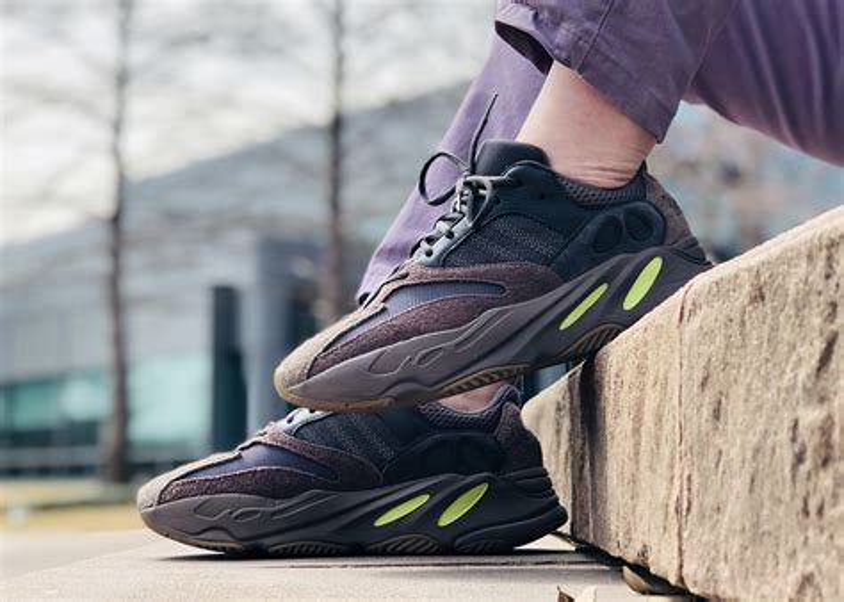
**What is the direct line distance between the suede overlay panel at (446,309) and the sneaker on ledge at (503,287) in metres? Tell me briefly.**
Around 0.04 m.

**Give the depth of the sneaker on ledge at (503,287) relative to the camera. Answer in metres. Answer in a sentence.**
It's 1.40 m away.

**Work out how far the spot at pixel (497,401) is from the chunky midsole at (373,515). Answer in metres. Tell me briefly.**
Just about 0.13 m.

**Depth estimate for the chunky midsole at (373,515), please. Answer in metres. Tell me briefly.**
Somewhere near 1.50 m.

